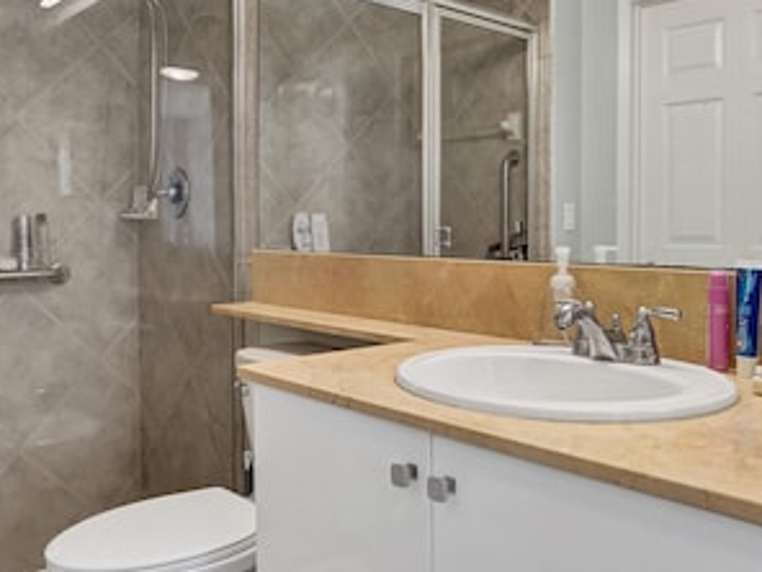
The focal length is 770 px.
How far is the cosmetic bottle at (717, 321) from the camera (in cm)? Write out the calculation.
Edges: (719, 270), (719, 372)
Real size ≈ 16.5 cm
Size in pixels = 372 − 270 = 102 px
Depth = focal length × real size ÷ size in pixels = 770 × 16.5 ÷ 102 = 124.6 cm
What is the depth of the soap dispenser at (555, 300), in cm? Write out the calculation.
Edges: (568, 246), (551, 343)
Real size ≈ 19.3 cm
Size in pixels = √((568 − 551)² + (343 − 246)²) = 98 px
Depth = focal length × real size ÷ size in pixels = 770 × 19.3 ÷ 98 = 151.6 cm
